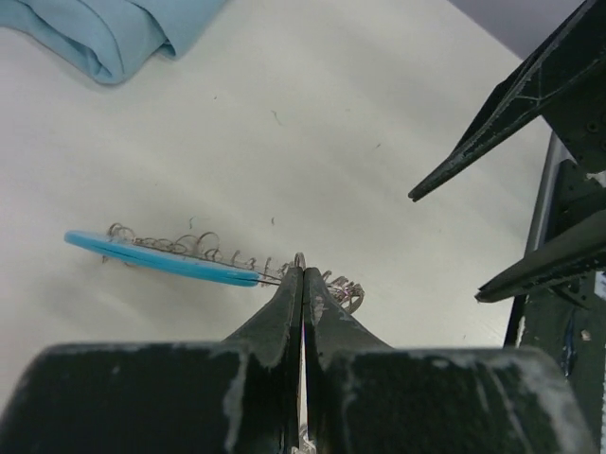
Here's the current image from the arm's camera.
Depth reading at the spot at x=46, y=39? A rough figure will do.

I'd estimate 29 centimetres.

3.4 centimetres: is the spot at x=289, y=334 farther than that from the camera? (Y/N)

Y

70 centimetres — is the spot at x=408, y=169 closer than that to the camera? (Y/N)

Y

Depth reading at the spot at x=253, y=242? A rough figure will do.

It's 30 centimetres away.

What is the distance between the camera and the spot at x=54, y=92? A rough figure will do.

It's roughly 29 centimetres from the lens.

